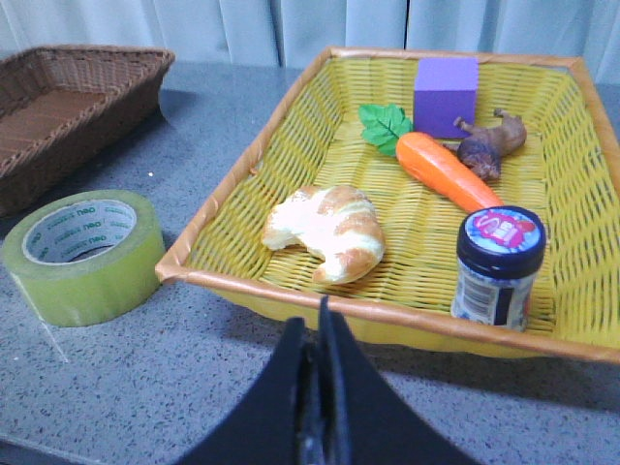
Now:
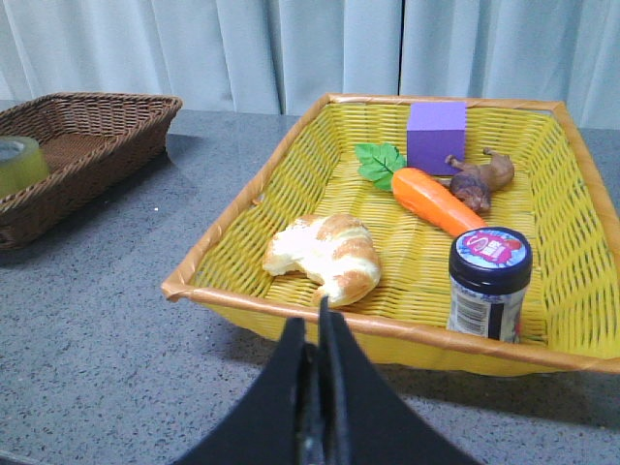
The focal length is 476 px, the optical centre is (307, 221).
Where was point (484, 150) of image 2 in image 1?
[495, 111]
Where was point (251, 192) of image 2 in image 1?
[248, 160]
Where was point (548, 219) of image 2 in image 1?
[560, 189]
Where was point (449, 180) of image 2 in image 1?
[457, 144]
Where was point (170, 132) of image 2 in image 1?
[163, 87]
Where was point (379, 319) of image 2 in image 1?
[382, 304]
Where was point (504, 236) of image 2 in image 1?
[516, 217]
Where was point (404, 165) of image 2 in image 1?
[410, 128]
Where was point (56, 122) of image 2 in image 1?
[43, 77]
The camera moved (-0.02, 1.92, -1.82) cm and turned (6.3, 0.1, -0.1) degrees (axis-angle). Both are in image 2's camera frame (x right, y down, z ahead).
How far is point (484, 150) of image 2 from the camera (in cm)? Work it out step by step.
Match in image 1: (495, 111)
Lens distortion: small
With the camera's turn undone = (495, 111) rotated by (-6.3, -0.1, 0.1) degrees = (491, 165)
Parallax in y = 165 - 150 = 15 px
Pixels from centre = 165 - 221 = -56 px
Depth = (focal length * move down - pixels from centre * move ahead) / parallax = (476 * 1.92 - (-56) * (-1.82)) / 15 = (913.92 - 101.92) / 15 = 812 / 15 = 54.1 cm
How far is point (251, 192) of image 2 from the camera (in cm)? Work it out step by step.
Match in image 1: (248, 160)
Lens distortion: small
With the camera's turn undone = (248, 160) rotated by (-6.3, -0.1, 0.1) degrees = (248, 213)
Parallax in y = 213 - 192 = 21 px
Pixels from centre = 213 - 221 = -8 px
Depth = (focal length * move down - pixels from centre * move ahead) / parallax = (476 * 1.92 - (-8) * (-1.82)) / 21 = (913.92 - 14.56) / 21 = 899.36 / 21 = 42.8 cm
